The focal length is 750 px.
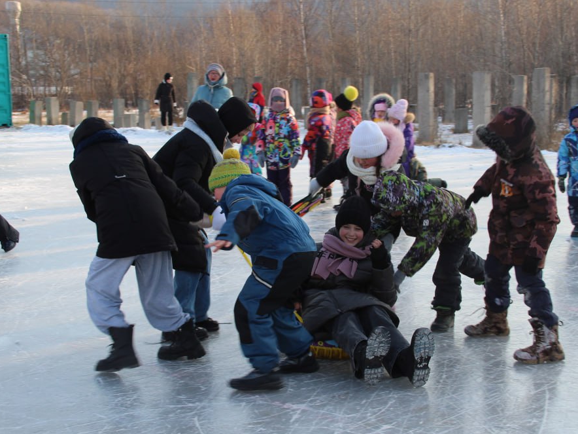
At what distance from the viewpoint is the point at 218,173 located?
3838 millimetres

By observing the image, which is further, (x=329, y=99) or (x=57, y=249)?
(x=329, y=99)

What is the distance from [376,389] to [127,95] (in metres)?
37.4

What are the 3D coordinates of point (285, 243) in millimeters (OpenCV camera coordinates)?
(-17, 128, 3606)

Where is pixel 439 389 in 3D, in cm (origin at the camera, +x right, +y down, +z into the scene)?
(74, 85, 372)

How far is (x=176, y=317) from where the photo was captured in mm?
4039

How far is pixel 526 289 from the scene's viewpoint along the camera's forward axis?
3996 mm

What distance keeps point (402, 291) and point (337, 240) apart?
4.80ft

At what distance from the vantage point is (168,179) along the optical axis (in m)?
3.99

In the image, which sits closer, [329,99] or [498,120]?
[498,120]

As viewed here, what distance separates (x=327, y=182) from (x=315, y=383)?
152cm

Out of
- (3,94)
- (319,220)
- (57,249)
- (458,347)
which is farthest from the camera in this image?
(3,94)

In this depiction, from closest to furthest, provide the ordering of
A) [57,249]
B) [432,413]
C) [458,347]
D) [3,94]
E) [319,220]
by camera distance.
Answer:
[432,413], [458,347], [57,249], [319,220], [3,94]

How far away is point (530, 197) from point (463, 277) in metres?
2.07

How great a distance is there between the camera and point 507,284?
435 centimetres

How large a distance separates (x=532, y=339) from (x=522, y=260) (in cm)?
65

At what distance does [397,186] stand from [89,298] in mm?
1728

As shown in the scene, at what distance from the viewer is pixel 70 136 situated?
13.5ft

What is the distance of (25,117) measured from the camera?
30480 mm

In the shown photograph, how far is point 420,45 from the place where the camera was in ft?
108

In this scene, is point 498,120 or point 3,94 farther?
point 3,94

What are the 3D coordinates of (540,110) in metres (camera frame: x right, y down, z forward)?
(5.32, -2.26, 15.90)

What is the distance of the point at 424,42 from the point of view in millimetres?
33052
